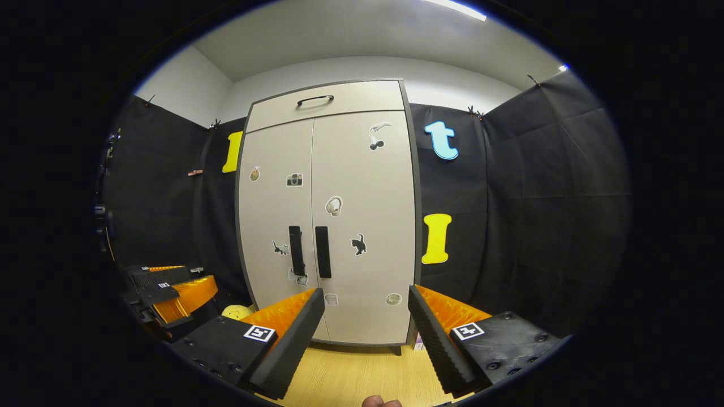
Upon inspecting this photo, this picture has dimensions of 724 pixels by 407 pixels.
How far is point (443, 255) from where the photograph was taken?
0.952 meters

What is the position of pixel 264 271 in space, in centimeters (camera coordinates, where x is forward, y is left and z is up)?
(44.1, 28.6, -20.8)

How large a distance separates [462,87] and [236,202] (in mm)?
1790

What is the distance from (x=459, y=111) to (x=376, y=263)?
4.187 feet

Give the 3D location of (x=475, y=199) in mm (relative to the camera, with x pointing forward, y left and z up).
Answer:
(957, -686, 55)

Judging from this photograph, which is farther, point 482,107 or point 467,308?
point 482,107

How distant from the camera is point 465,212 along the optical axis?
95.4 cm

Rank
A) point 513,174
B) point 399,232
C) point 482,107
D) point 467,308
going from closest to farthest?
point 467,308
point 399,232
point 513,174
point 482,107

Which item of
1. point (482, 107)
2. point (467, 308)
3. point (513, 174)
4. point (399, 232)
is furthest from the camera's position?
point (482, 107)

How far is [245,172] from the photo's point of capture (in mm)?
446

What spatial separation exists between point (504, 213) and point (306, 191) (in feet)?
3.405

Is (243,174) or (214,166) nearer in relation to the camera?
(243,174)

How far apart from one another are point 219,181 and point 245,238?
66.8 centimetres

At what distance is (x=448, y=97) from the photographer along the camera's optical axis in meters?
1.017

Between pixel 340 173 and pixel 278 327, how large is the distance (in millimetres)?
398

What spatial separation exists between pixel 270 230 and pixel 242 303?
85.4cm

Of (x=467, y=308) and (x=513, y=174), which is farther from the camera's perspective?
(x=513, y=174)

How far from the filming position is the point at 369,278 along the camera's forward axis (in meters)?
0.424

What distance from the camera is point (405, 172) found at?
16.83 inches

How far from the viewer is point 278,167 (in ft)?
1.442

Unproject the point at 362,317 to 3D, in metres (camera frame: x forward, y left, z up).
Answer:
(0.426, 0.001, -0.351)

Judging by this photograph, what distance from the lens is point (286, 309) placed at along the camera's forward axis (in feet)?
0.319

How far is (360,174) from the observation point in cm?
43.0
